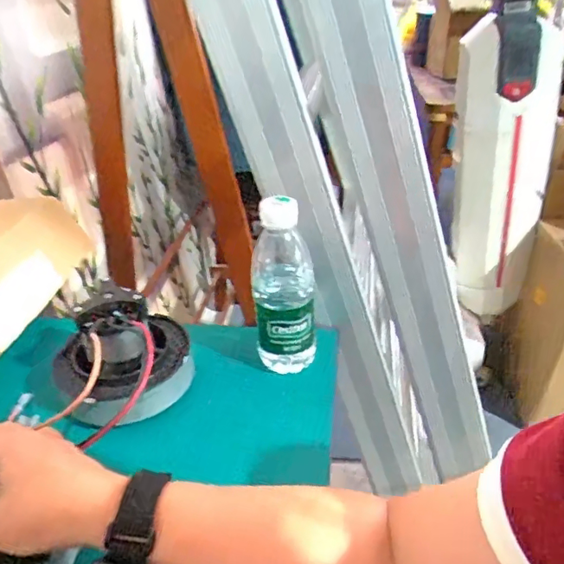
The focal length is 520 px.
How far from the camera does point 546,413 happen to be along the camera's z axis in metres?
1.397

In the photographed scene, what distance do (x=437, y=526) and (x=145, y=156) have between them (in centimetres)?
141.5

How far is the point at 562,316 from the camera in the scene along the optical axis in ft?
4.892

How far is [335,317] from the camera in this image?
0.590 metres

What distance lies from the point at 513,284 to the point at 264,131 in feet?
3.757

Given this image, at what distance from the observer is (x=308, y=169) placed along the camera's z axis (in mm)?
529

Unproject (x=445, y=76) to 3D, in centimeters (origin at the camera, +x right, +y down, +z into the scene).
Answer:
(60.1, -75.8, 191.4)

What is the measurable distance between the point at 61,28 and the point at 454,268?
3.579 feet

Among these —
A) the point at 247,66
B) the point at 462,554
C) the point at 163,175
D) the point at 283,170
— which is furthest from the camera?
the point at 163,175

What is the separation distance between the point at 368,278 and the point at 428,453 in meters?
0.253

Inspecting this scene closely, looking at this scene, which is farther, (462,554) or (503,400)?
(503,400)

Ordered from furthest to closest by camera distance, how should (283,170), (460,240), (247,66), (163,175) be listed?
1. (163,175)
2. (460,240)
3. (283,170)
4. (247,66)

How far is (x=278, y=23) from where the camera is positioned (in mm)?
450

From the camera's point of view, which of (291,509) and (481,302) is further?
(481,302)

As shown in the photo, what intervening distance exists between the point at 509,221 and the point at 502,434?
58.5cm

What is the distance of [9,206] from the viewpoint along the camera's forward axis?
2.505 feet

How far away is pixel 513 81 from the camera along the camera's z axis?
1.109m

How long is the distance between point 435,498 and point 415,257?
1.997 feet

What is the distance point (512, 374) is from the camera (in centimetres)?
155.8

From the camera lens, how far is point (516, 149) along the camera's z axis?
1.223 meters

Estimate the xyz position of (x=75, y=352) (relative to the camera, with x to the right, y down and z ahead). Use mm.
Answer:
(-194, 66, 489)

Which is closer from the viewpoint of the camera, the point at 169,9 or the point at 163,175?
the point at 169,9

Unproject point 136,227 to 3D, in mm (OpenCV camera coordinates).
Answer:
(-400, -151, 1424)
